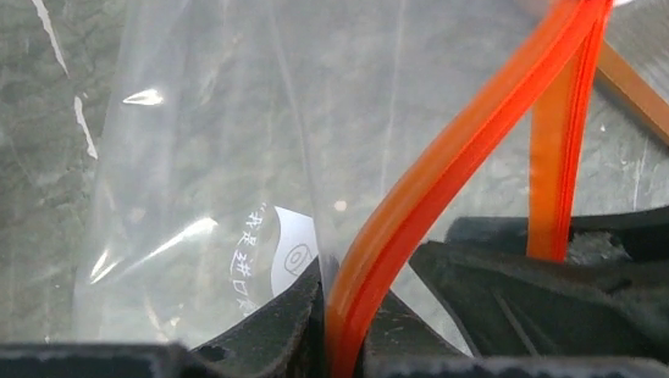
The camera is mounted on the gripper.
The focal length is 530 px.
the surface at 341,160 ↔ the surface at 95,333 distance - 16 centimetres.
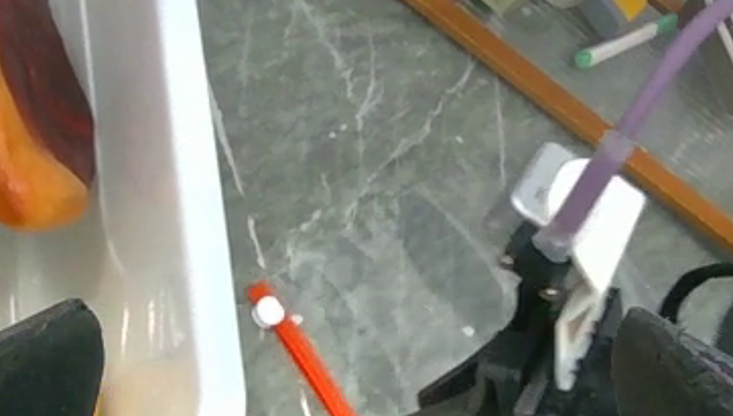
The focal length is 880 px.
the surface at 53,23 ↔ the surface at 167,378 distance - 20 centimetres.
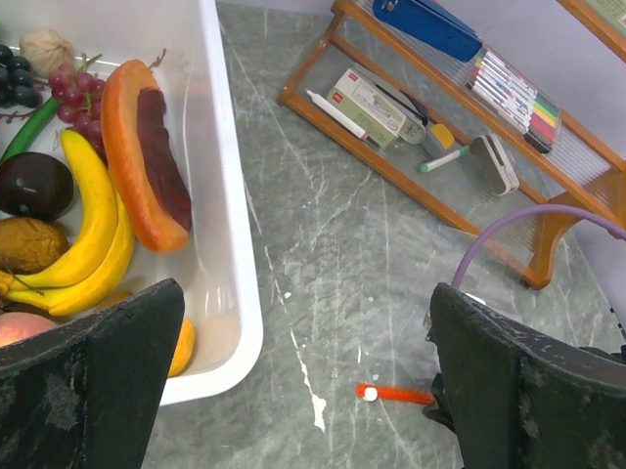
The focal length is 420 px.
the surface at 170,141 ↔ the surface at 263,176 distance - 12 centimetres.
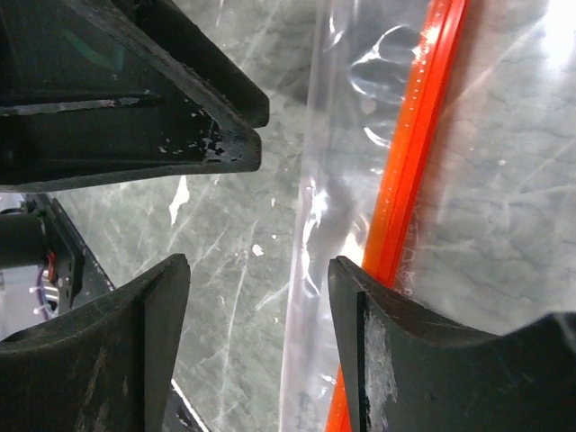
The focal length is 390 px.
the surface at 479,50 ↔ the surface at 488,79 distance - 1 centimetre.
